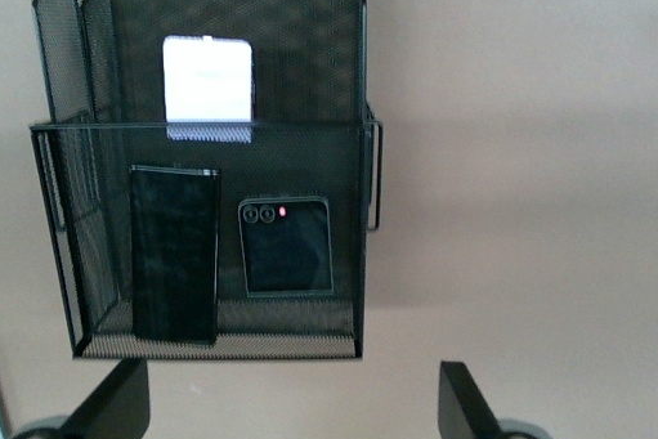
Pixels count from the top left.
Operator: How far do I need to slide sideways to line up with the phone at (175, 202)?
1. left 4.3in
2. right 4.3in
Robot: 1. left 4.3in
Operator: How far forward along the gripper's axis does the phone at (175, 202) sit relative to the gripper's fingertips?
1. 27.0in
2. 9.2in
3. 13.1in
4. 18.8in
Robot: 2. 9.2in
